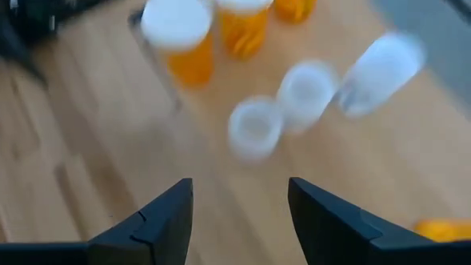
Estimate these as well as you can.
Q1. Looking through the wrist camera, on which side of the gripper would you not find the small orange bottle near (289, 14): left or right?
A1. left

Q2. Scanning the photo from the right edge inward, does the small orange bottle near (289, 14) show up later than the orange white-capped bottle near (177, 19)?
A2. no

